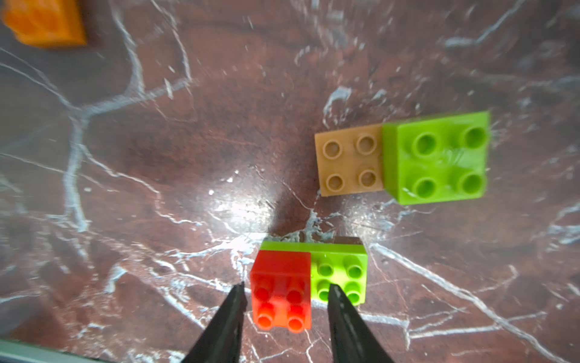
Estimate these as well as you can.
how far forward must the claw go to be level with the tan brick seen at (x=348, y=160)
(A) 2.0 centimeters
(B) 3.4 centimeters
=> (B)
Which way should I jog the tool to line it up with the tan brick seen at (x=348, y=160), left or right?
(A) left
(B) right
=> (B)
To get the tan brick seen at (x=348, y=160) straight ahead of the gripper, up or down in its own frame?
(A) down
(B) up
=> (B)
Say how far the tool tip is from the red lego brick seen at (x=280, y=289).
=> 0.9 centimeters
